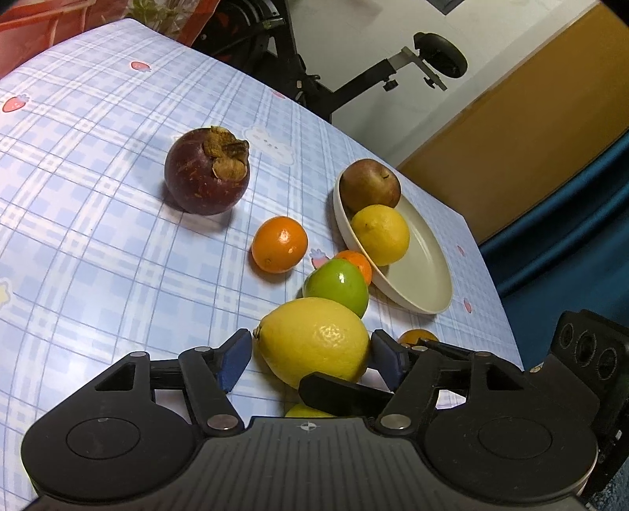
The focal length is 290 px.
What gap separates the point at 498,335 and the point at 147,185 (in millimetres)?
573

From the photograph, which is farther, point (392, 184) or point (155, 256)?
point (392, 184)

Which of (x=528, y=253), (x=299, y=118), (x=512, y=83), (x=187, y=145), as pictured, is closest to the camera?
(x=187, y=145)

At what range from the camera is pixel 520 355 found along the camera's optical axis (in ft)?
1.78

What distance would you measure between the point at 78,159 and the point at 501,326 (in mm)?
674

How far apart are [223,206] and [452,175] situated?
0.67 m

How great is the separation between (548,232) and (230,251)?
0.79m

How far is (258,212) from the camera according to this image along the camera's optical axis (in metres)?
0.23

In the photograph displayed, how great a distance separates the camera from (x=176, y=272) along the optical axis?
161 millimetres

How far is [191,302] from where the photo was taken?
6.21 inches

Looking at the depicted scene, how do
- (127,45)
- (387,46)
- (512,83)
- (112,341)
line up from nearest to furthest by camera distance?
(112,341)
(127,45)
(512,83)
(387,46)

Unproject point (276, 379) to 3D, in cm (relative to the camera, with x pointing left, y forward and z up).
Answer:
(2.3, 16.6, -6.9)

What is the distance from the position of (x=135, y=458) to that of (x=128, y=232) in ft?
0.48

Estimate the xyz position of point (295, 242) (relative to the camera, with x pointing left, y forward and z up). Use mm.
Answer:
(12, 192, 14)

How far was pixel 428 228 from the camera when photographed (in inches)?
15.25

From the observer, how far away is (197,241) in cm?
18.1

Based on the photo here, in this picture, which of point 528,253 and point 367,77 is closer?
point 528,253

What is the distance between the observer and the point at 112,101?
184 mm

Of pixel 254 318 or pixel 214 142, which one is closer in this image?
pixel 214 142

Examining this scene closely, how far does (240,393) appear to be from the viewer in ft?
0.48

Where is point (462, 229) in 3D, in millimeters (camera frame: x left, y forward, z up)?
(-355, 633, 83)

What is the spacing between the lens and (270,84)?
0.96m

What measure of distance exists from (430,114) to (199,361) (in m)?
1.33
